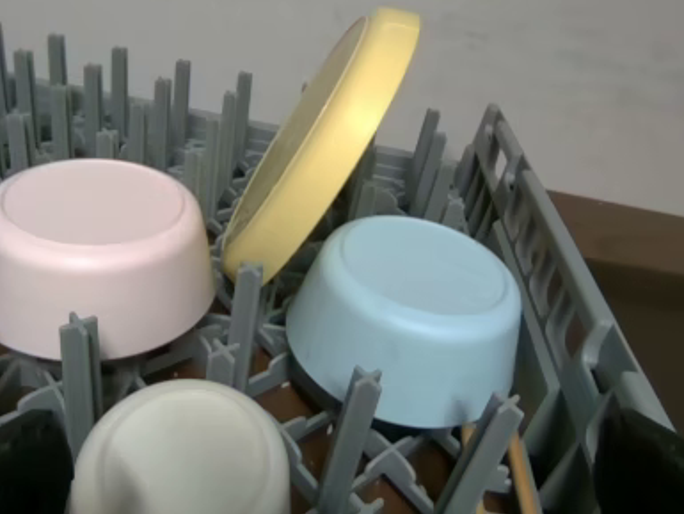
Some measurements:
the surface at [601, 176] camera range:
0.614 meters
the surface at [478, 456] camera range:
0.225 meters
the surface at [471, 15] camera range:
0.536 meters
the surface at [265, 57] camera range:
0.566 meters
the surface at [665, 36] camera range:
0.539 meters
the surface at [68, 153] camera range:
0.457 meters
